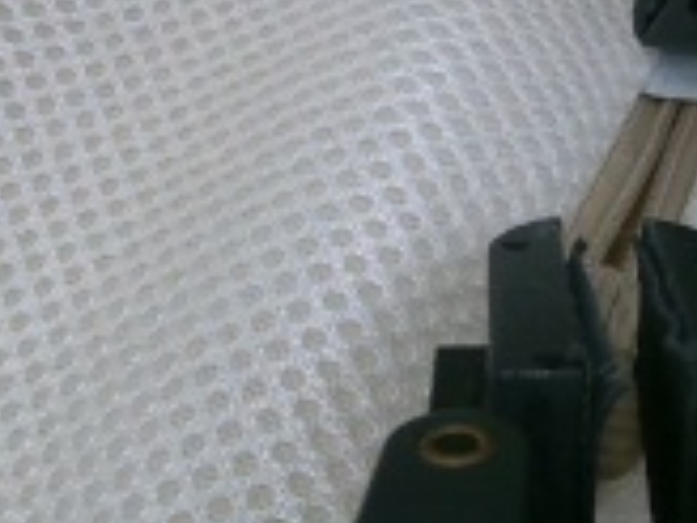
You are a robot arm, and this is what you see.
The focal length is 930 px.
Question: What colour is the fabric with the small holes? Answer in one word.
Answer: White

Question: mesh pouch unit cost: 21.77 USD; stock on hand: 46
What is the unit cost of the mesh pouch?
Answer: 21.77 USD

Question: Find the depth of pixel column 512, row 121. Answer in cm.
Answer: 12.7

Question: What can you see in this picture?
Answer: Black gripper jaws are around a tan, ridged strip-like item, next to a white mesh fabric full of small round holes.

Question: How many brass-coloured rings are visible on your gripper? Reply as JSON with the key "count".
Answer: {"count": 1}

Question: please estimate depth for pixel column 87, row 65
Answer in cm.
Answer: 14.6

